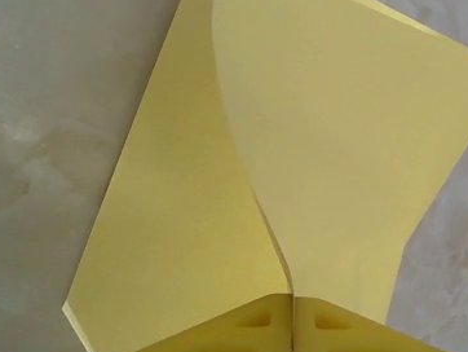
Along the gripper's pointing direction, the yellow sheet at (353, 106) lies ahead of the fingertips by 87 millimetres.
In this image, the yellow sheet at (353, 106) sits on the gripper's right.
